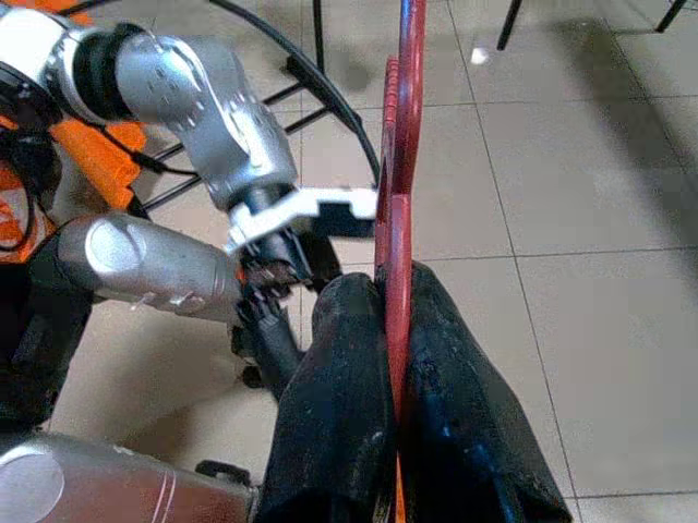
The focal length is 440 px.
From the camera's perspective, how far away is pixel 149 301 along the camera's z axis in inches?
18.99

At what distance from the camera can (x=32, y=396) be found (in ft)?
1.237

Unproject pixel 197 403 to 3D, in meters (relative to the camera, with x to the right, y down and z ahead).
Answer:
(-0.312, 0.310, 0.936)

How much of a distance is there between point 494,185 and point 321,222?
89.8cm

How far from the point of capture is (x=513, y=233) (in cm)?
102.5

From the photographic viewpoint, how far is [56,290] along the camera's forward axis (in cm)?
41.2

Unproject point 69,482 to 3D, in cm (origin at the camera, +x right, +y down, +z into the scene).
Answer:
(-21.6, 17.6, 34.8)

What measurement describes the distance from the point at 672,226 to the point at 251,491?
106.3cm

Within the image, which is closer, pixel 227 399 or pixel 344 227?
pixel 344 227

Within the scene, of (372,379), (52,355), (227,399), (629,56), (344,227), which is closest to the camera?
(372,379)

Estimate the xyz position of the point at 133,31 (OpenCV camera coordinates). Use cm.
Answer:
(-14.9, -16.1, 31.1)

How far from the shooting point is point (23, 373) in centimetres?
36.9

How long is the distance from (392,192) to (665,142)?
135.9 cm

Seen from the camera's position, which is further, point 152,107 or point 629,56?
point 629,56

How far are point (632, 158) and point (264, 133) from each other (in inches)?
44.30

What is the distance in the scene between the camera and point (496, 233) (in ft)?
3.372

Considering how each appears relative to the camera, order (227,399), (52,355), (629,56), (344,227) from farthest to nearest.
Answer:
(629,56), (227,399), (52,355), (344,227)

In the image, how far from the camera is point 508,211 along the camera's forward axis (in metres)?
1.049

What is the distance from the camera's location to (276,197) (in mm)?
306

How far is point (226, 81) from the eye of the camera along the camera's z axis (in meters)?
0.299

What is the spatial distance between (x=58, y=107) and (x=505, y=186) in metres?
0.969

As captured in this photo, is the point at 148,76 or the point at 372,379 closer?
the point at 372,379

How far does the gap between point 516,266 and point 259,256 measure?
834 mm
